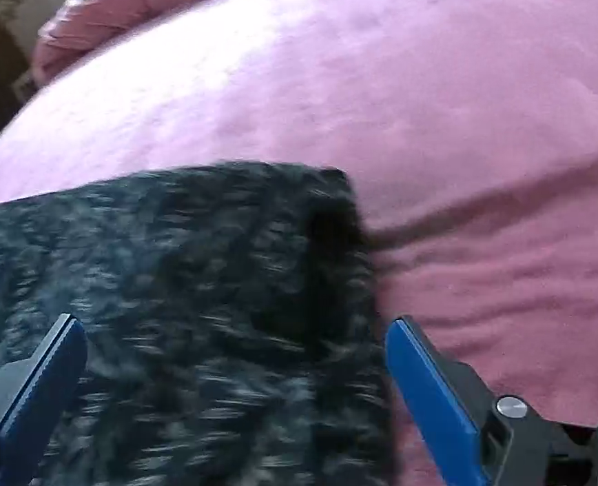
Q1. Which of these is closer to the viewer: the surface at (180, 44) or the surface at (226, 216)?
A1. The surface at (226, 216) is closer to the camera.

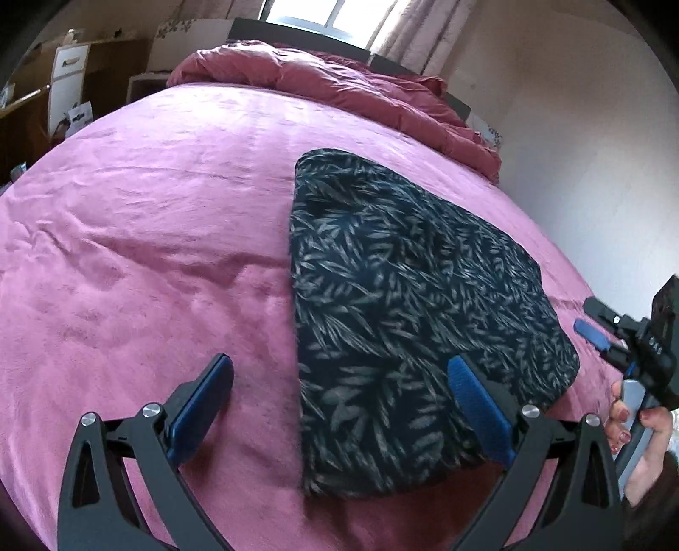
Q2. Which of these is closer to the viewer: the surface at (319, 164) or the surface at (201, 305)?
A2. The surface at (201, 305) is closer to the camera.

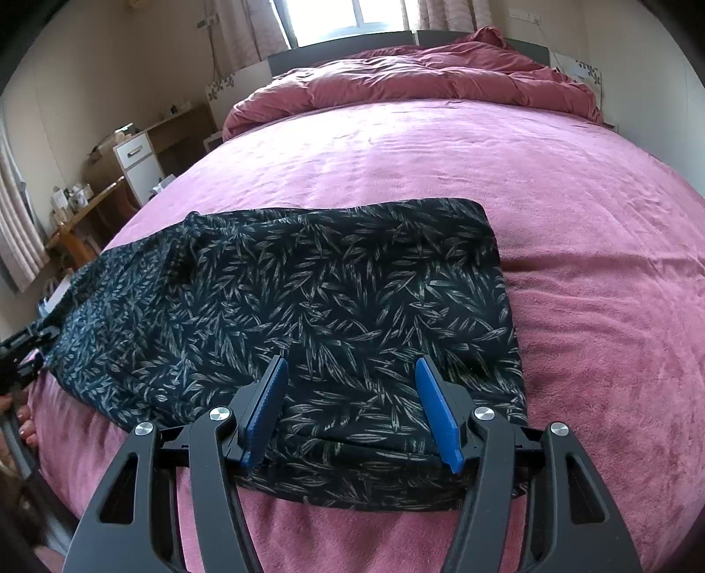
Q3. Which of these is closer to the viewer: the surface at (291, 202) or the surface at (435, 283)?
A3. The surface at (435, 283) is closer to the camera.

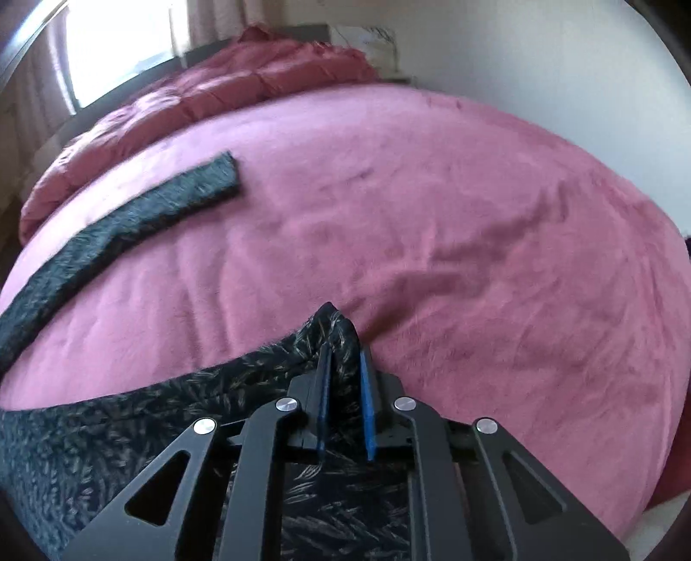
Q4. Which of these is closer to the viewer: the surface at (262, 70) or the surface at (508, 138)?
A4. The surface at (508, 138) is closer to the camera.

